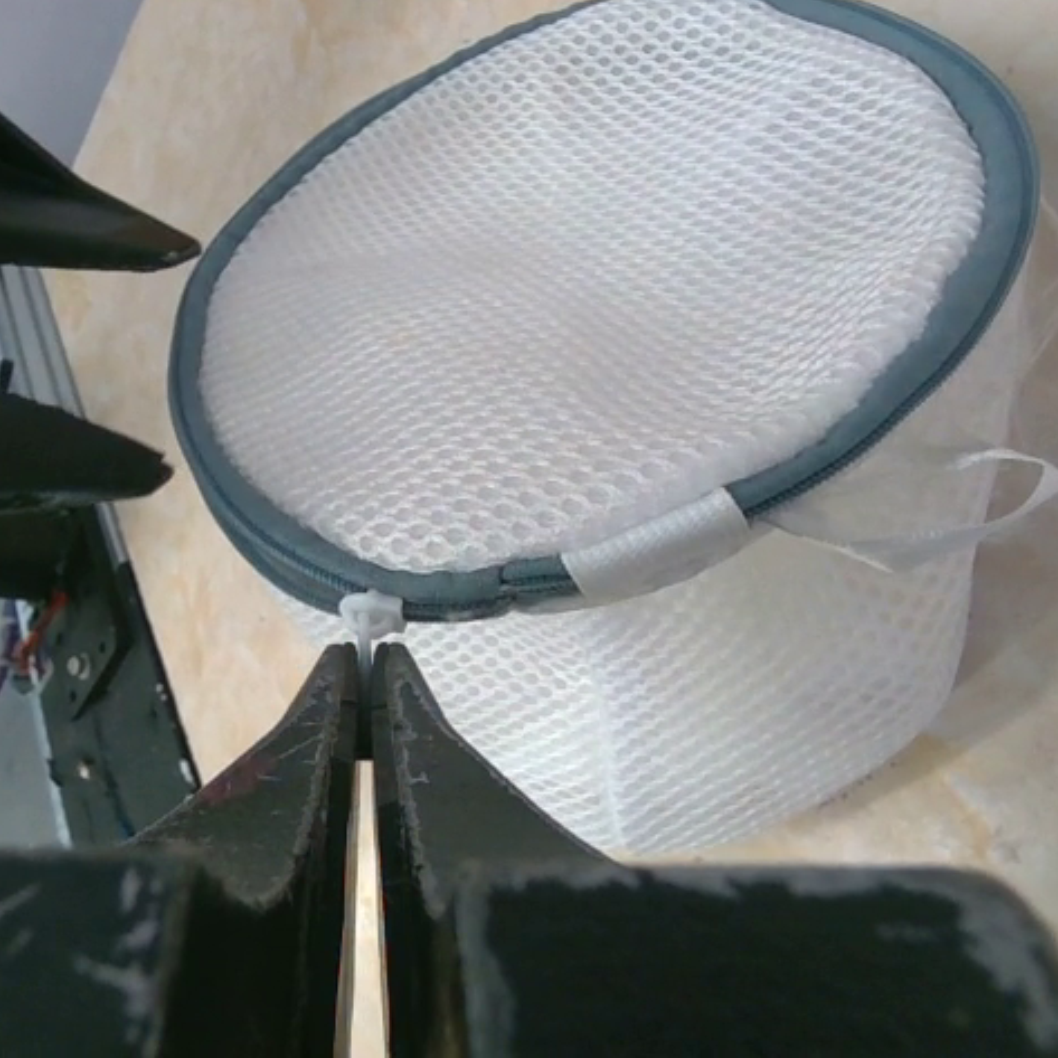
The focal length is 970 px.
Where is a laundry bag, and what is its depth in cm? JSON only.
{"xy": [602, 343], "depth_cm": 16.8}
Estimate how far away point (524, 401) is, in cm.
16.4
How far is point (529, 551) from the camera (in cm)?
14.5
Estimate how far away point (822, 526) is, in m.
0.153
